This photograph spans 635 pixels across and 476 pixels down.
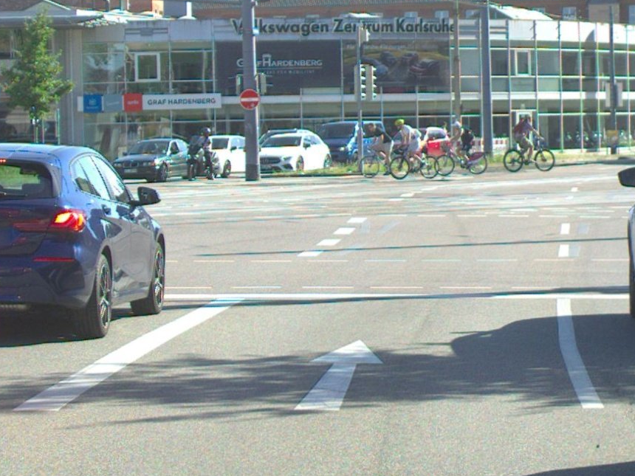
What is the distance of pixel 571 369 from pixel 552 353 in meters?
1.18

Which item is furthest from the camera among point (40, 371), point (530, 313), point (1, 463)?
point (530, 313)

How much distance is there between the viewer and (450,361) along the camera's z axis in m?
17.1

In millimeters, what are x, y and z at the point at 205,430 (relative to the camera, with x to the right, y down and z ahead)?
(-581, 991, 13140)

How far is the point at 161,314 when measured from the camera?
21293 mm

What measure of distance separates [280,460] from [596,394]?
11.7 ft

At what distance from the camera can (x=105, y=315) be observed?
18.7 metres

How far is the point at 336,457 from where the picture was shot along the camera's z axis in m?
11.9

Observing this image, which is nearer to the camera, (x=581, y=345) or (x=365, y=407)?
(x=365, y=407)

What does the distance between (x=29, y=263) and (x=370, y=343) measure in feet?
8.41

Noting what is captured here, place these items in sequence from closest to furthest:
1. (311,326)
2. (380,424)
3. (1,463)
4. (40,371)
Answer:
(1,463), (380,424), (40,371), (311,326)

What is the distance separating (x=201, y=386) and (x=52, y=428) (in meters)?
2.38

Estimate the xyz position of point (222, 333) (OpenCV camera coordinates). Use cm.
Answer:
(-72, 72, 1932)

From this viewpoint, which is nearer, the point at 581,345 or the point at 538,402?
the point at 538,402

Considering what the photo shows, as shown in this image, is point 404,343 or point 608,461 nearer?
point 608,461

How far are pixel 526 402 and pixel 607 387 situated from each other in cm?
111

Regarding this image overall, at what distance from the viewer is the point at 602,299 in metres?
23.7

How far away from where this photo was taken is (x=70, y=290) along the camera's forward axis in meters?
18.1

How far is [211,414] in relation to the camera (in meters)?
13.7

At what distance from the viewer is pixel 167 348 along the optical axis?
17865 millimetres

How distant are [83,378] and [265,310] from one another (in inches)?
254

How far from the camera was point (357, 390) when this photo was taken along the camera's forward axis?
15.0 meters

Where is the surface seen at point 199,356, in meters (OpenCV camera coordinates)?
(-0.80, 0.80, 17.18)
